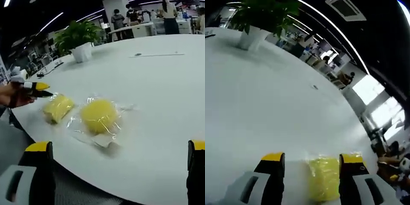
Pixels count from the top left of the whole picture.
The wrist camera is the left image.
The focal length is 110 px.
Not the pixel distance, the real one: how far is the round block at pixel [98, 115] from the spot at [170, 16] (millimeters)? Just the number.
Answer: 2836
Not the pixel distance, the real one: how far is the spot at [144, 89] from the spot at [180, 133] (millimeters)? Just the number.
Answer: 174
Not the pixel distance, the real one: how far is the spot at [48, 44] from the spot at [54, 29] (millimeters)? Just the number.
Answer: 985
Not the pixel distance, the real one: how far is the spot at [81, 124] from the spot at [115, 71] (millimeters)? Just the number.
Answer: 288
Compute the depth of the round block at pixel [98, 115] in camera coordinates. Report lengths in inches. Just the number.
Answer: 9.5
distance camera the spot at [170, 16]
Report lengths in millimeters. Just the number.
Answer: 1674
